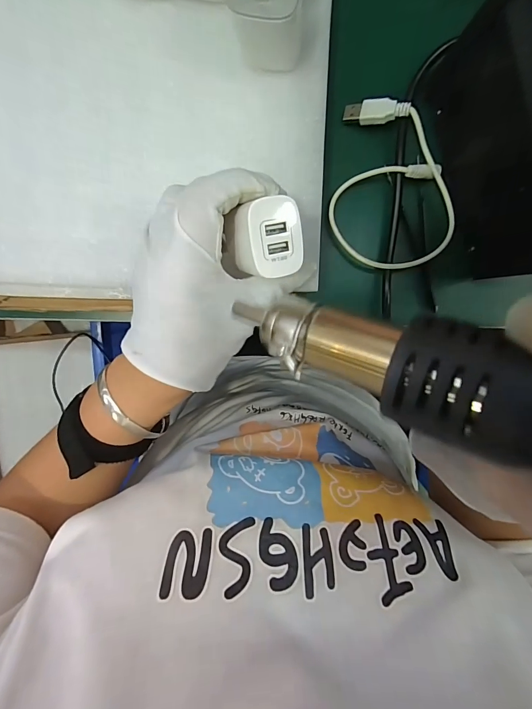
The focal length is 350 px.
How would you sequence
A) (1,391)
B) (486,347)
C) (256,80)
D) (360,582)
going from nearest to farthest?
(486,347)
(360,582)
(256,80)
(1,391)

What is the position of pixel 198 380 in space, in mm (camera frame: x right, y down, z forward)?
(-41, 16, 209)

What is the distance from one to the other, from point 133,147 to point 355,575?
11.92 inches

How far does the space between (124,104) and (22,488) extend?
28.5cm

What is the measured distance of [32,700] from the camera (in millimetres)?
130

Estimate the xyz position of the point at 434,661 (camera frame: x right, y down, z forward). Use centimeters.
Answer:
(7.4, 13.5, 15.2)

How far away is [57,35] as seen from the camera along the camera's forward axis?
0.765 feet

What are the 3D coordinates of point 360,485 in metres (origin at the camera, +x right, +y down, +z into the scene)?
(0.060, 0.083, 0.219)

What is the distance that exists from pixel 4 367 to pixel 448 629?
79.5cm

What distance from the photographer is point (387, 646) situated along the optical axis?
0.507ft

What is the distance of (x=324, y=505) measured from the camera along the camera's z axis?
205mm

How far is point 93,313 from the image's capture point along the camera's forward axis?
0.26 m

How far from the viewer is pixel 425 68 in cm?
23.3

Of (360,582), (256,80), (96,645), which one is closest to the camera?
(96,645)

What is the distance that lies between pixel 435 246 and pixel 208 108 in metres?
0.19

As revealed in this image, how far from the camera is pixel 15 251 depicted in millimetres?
249

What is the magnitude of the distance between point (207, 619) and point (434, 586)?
0.11 meters

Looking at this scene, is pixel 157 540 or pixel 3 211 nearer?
pixel 157 540

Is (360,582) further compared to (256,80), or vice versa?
(256,80)

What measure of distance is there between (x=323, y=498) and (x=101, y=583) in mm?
122

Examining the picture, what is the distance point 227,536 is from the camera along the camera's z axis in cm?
18.6

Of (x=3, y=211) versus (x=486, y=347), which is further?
(x=3, y=211)

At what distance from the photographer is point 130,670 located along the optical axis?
0.14 meters
